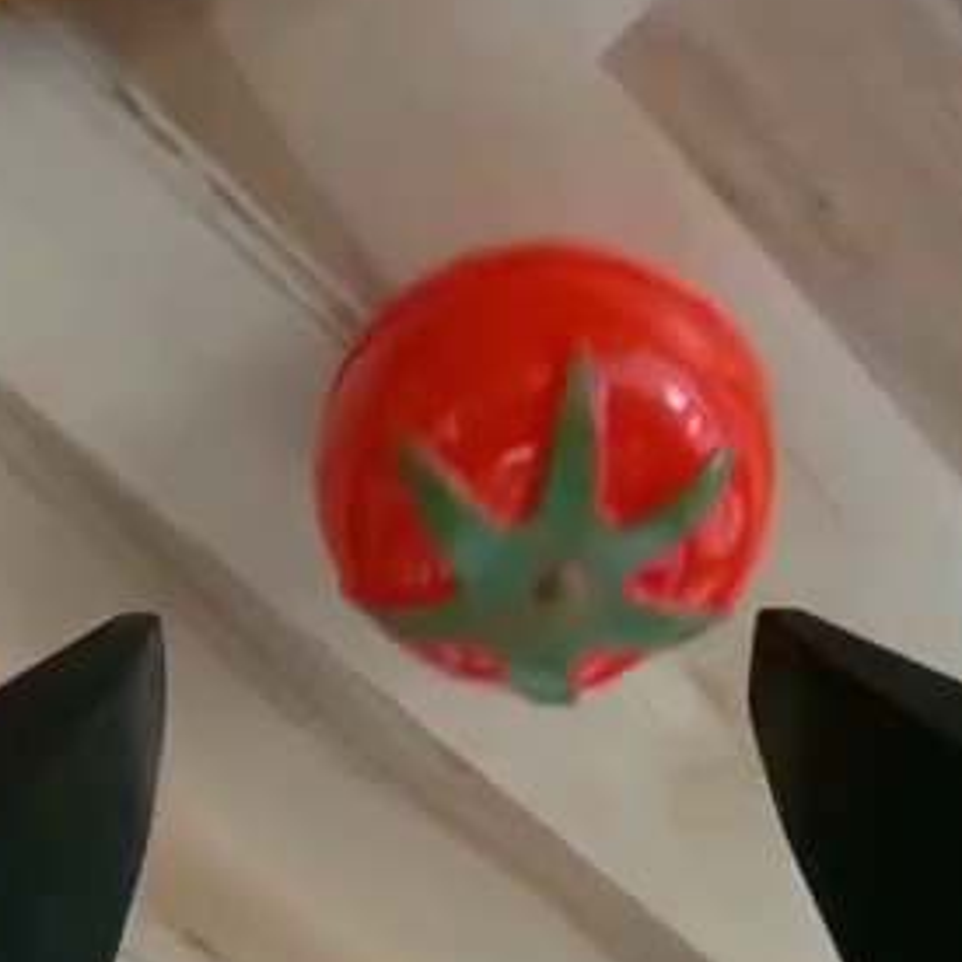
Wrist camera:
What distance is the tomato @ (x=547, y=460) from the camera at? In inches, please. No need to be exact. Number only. 5
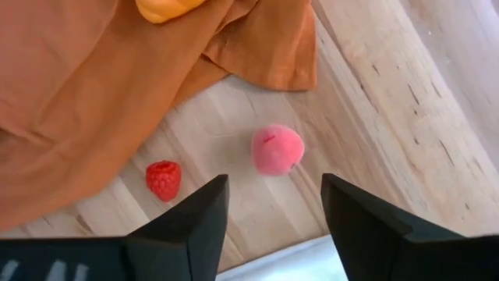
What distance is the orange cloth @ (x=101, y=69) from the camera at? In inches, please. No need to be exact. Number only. 7
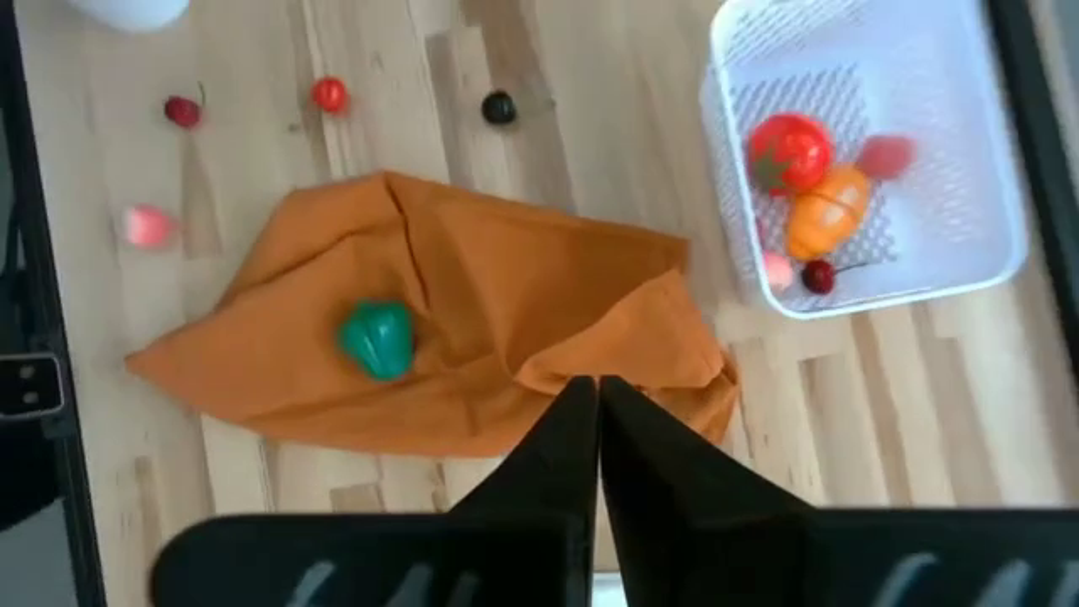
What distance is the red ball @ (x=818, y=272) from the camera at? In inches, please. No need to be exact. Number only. 15
